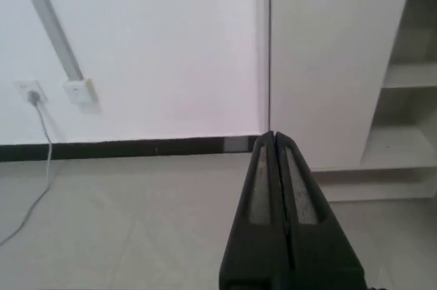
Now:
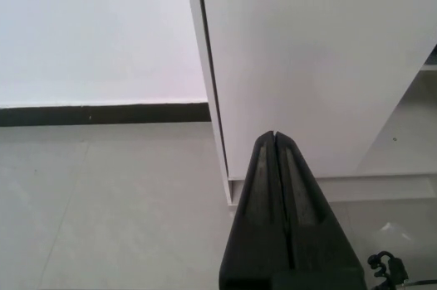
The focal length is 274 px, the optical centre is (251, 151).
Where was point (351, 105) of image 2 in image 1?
[351, 106]
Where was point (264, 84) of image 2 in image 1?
[299, 91]
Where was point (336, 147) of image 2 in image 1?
[346, 142]
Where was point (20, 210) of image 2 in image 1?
[105, 212]
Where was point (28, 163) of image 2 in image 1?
[109, 181]
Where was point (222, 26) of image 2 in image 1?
[280, 56]
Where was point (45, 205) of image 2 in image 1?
[124, 208]
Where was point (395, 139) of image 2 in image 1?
[387, 147]
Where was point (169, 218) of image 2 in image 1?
[221, 215]
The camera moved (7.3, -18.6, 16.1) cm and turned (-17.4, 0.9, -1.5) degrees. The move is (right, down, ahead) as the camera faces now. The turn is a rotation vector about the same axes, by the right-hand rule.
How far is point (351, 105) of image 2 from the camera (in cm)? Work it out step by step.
Same point in image 1: (351, 106)
Lens distortion: small
With the camera's turn undone = (351, 106) rotated by (17.4, -0.9, 1.5) degrees = (359, 17)
Disparity in y = 17 − 105 = -88 px
Pixels from centre = 17 − 151 = -134 px
Depth = (focal length × move down − pixels from centre × move ahead) ÷ disparity = (274 × (-18.6) − (-134) × 16.1) ÷ (-88) = (-5096.4 − (-2157.4)) ÷ (-88) = -2939 ÷ (-88) = 33.4 cm
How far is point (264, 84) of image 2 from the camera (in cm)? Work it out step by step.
Same point in image 1: (299, 91)
Lens distortion: small
With the camera's turn undone = (299, 91) rotated by (17.4, -0.9, 1.5) degrees = (303, -4)
Disparity in y = -4 − 84 = -88 px
Pixels from centre = -4 − 151 = -155 px
Depth = (focal length × move down − pixels from centre × move ahead) ÷ disparity = (274 × (-18.6) − (-155) × 16.1) ÷ (-88) = (-5096.4 − (-2495.5)) ÷ (-88) = -2600.9 ÷ (-88) = 29.6 cm
